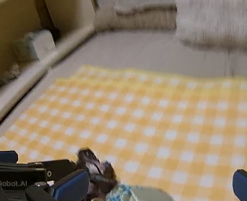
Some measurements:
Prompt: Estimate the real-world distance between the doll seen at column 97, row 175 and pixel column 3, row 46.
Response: roughly 28.1 inches

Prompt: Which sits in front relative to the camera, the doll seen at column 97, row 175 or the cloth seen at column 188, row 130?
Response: the doll

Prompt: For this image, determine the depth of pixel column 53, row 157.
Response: roughly 15.1 inches

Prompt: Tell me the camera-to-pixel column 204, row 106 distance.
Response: roughly 15.5 inches

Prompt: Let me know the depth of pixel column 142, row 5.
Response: roughly 28.3 inches

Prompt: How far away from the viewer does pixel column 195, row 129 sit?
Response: roughly 14.2 inches

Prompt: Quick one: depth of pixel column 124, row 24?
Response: roughly 31.2 inches

